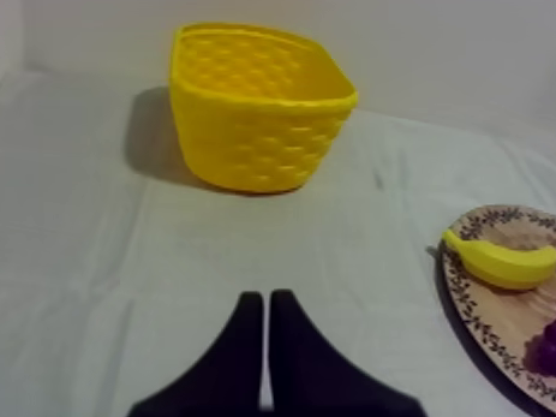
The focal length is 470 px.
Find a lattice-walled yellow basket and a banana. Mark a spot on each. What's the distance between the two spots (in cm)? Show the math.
Lattice-walled yellow basket: at (244, 103), depth ≈ 40.2 cm
Banana: at (513, 269), depth ≈ 39.7 cm
Gap in the image plane ≈ 30.0 cm
Depth gap = 40.2 - 39.7 = 0.5 cm
Distance = √(gap in the image plane² + depth gap²) = √(30.0² + 0.5²) = 30.0 cm
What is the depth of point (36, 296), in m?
0.336
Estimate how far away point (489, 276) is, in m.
0.406
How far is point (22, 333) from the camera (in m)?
0.306
